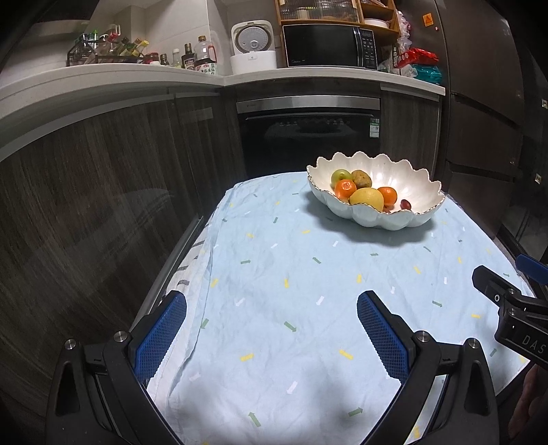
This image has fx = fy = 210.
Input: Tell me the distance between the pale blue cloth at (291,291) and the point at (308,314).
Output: roughly 3.9 cm
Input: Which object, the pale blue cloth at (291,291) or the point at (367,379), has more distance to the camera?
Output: the pale blue cloth at (291,291)
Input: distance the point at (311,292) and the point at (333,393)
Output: roughly 12.8 cm
